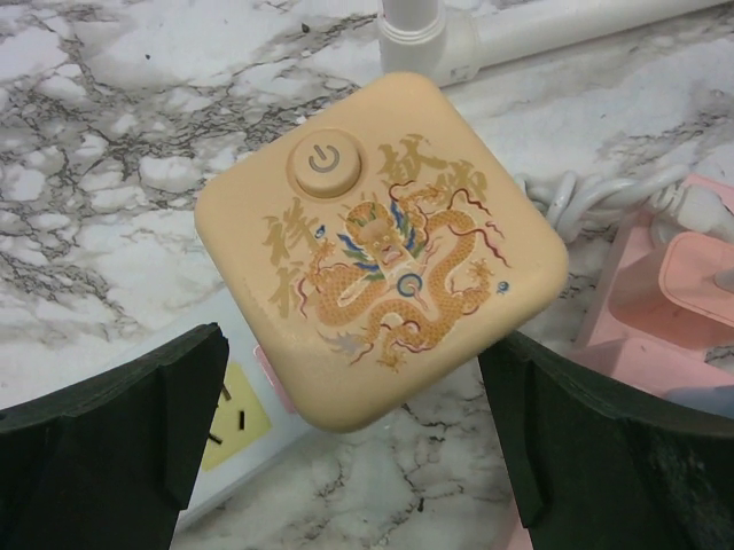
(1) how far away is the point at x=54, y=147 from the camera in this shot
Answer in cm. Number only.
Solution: 27.5
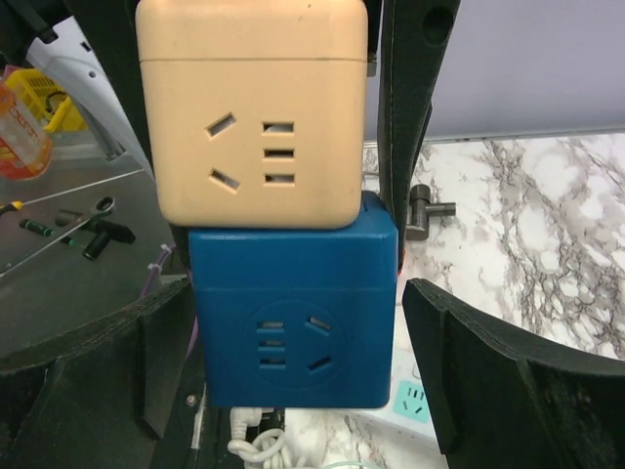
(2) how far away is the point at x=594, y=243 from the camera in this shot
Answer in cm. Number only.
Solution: 52.1
